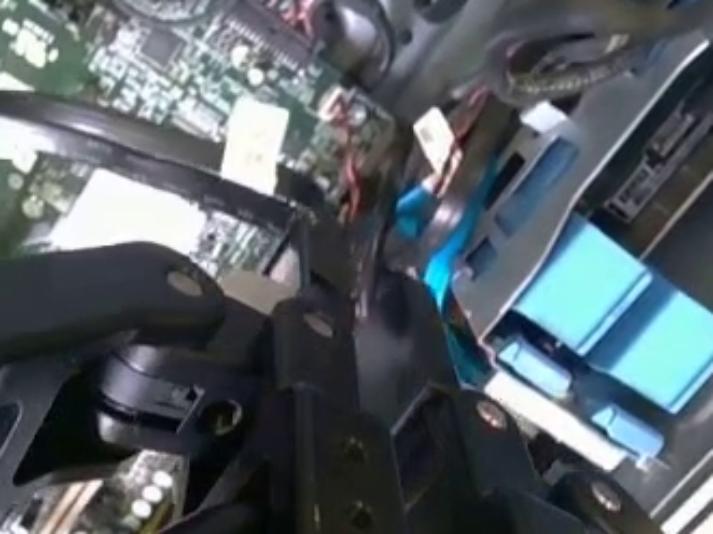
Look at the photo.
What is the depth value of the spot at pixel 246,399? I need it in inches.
4.2 in

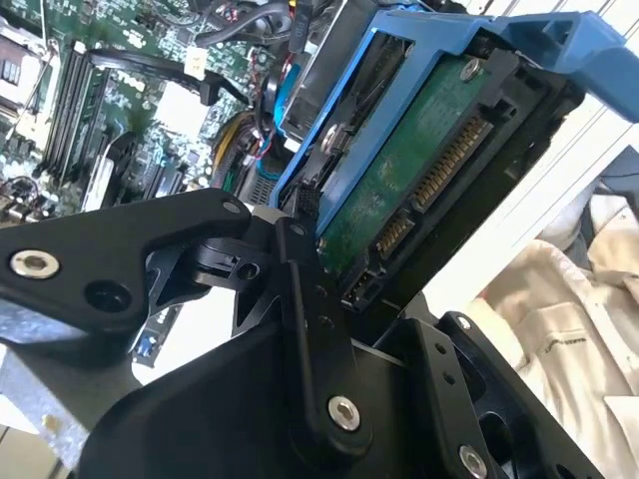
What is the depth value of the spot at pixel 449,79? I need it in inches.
4.0 in

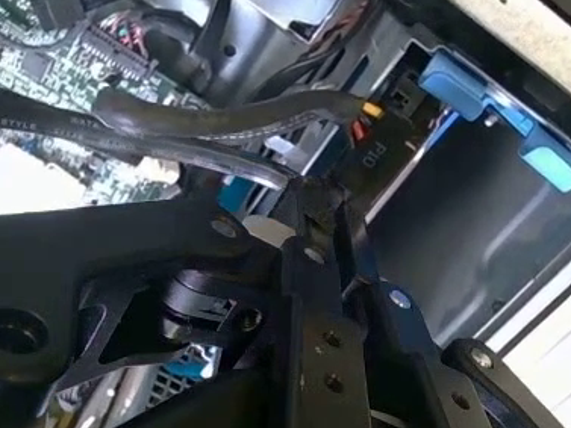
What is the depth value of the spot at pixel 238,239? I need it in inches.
4.3 in

